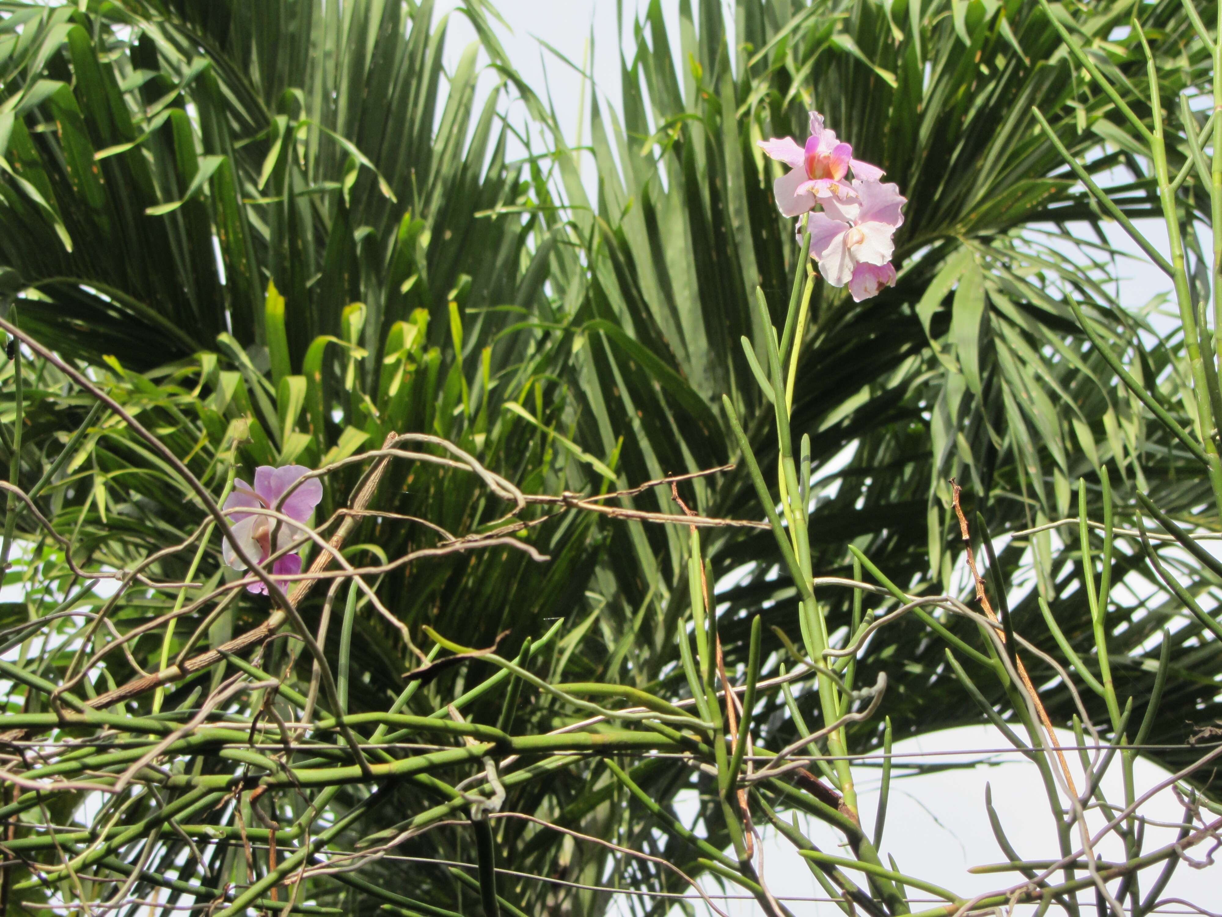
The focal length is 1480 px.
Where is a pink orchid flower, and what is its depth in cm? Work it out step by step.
Location: (267, 525)
Endpoints: (246, 587), (290, 465)
Size in the image = sqrt((290 - 246)^2 + (587 - 465)^2) = 130 px
Physical size: about 6.9 cm
Depth = focal length * physical size / size in the image = 1480 * 6.9 / 130 = 78.6 cm
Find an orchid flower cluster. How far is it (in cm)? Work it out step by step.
Location: (842, 212)
Endpoints: (791, 138), (884, 288)
Size in the image = sqrt((884 - 791)^2 + (288 - 138)^2) = 176 px
Physical size: about 10.2 cm
Depth = focal length * physical size / size in the image = 1480 * 10.2 / 176 = 85.8 cm
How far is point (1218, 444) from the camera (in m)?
0.712
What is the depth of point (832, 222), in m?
0.863
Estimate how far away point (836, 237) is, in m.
0.861
